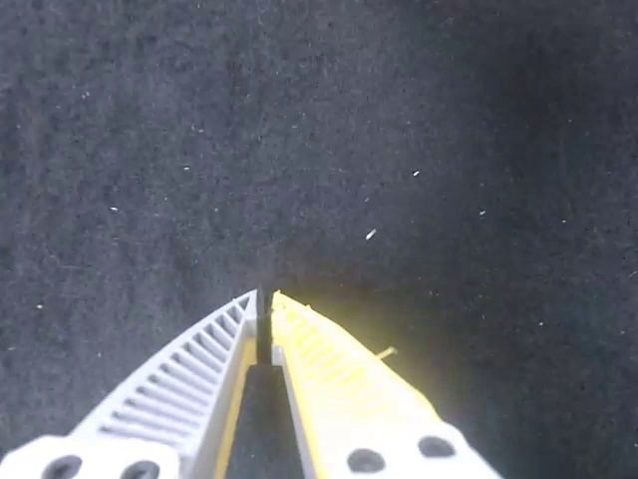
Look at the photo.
- Please report the distance between the lens and the spot at x=424, y=50.
A: 0.263 m
B: 0.144 m
- B
- Distance from the spot at x=498, y=278 to the spot at x=55, y=164?
A: 0.035 m
B: 0.275 m
C: 0.070 m
D: 0.139 m
- D
- What's the camera depth reading for the spot at x=498, y=278?
A: 0.081 m
B: 0.138 m
C: 0.234 m
D: 0.048 m
- B
- The spot at x=276, y=119 — depth?
A: 0.045 m
B: 0.080 m
C: 0.026 m
D: 0.140 m
- D
- How far from the camera would you say the spot at x=373, y=336 is?
A: 0.267 m
B: 0.136 m
- B
- The spot at x=538, y=29 — depth?
A: 0.145 m
B: 0.073 m
- A
- What distance separates the spot at x=272, y=453 from the camera?
A: 0.133 m
B: 0.092 m
- A
- Give me the range from the camera to the spot at x=55, y=164.
A: 0.064 m
B: 0.636 m
C: 0.296 m
D: 0.138 m
- D
